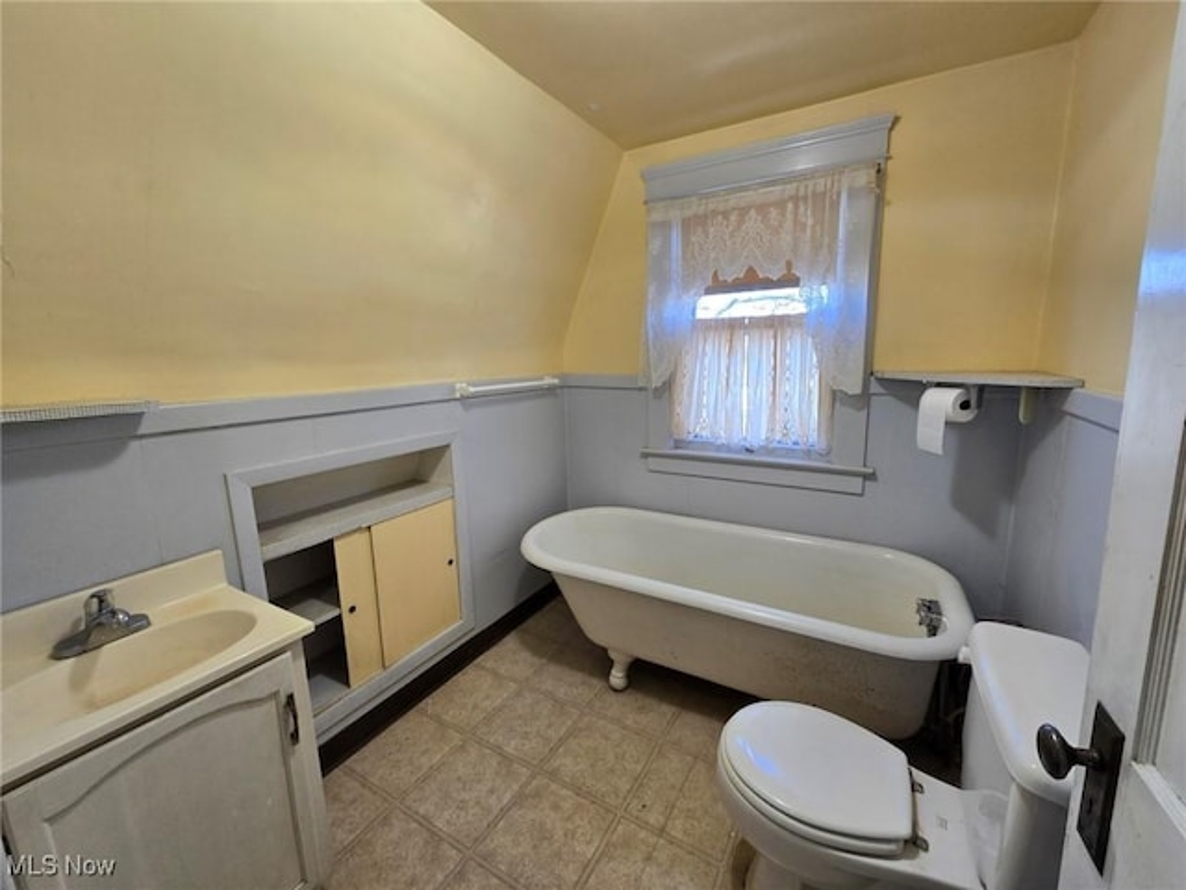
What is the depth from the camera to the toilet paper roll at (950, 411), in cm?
171.9
